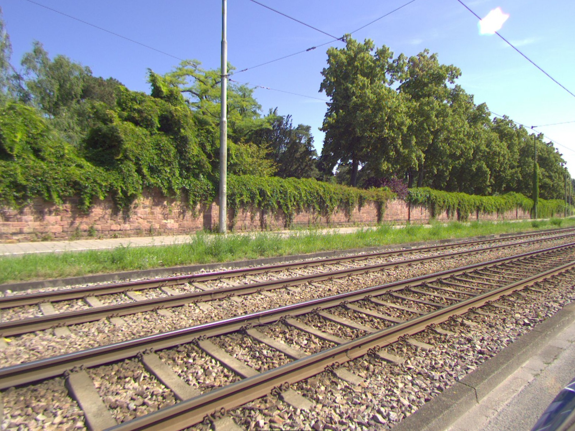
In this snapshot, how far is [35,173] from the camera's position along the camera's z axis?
442 inches

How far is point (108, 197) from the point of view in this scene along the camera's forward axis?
1289cm

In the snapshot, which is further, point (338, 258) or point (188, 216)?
point (188, 216)

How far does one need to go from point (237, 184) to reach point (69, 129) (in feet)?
22.4

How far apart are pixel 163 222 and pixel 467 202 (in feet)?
101

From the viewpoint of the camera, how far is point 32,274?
21.4 ft

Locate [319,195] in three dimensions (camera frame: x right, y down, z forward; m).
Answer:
(1.82, -1.09, 20.28)

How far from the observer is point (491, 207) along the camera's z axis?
40395 mm

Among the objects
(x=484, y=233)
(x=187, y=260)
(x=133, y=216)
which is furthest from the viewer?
(x=484, y=233)

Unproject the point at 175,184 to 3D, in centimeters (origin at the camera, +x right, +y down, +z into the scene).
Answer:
(-451, -123, 1443)

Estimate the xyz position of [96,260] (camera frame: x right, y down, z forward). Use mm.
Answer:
(-3973, 906, 7461)

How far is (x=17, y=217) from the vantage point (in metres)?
11.2

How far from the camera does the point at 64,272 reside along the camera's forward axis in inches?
269

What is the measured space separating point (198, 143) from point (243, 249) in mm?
7006

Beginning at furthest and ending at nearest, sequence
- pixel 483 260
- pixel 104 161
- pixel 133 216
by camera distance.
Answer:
pixel 133 216, pixel 104 161, pixel 483 260

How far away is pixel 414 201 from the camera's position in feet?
92.5

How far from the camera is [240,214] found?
670 inches

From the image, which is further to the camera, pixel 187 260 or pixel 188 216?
pixel 188 216

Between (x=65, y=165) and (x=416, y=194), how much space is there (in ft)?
77.2

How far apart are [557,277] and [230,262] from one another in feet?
25.0

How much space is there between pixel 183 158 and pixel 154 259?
7429 mm

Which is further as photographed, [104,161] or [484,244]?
[484,244]

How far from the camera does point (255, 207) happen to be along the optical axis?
57.3ft
